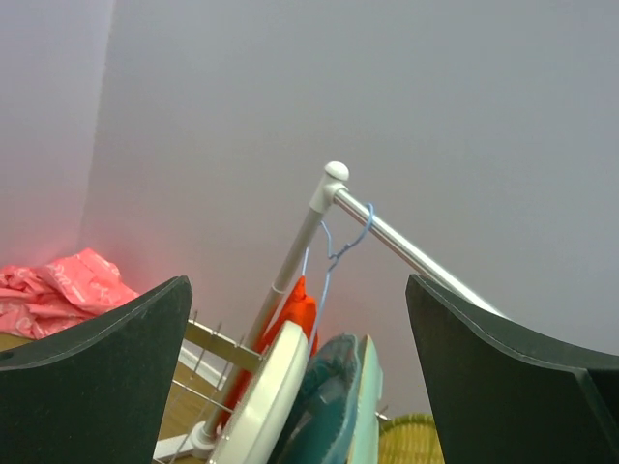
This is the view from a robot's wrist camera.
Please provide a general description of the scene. A rack with a pale tubular frame stands before a plain, light-coloured wall, with white, teal and pale green items upright at its base. Crumpled reddish material lies to the left, and an orange-red item is visible behind the rack. Dark gripper fingers extend into the foreground.
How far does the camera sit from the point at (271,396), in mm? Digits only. 234
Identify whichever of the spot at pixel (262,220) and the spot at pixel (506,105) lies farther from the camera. spot at pixel (262,220)
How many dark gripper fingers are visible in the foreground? Two gripper fingers.
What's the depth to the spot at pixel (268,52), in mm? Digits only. 625
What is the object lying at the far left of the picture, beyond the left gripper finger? It is a crumpled piece of thin, pinkish-red material.
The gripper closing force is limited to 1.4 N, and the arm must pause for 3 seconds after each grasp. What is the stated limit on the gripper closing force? The gripper closing force is limited to 1.4 N.
